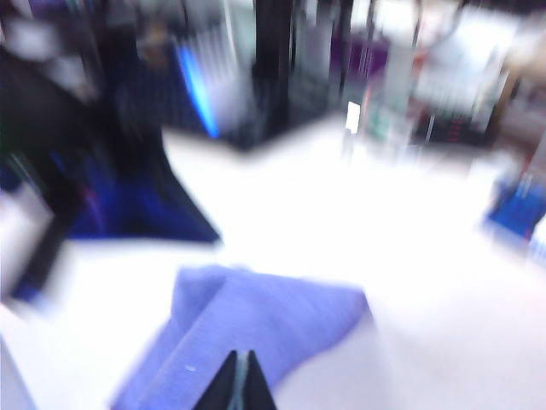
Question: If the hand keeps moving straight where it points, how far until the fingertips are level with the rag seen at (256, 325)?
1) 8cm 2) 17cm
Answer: 2

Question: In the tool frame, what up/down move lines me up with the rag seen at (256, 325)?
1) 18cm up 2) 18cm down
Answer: 2

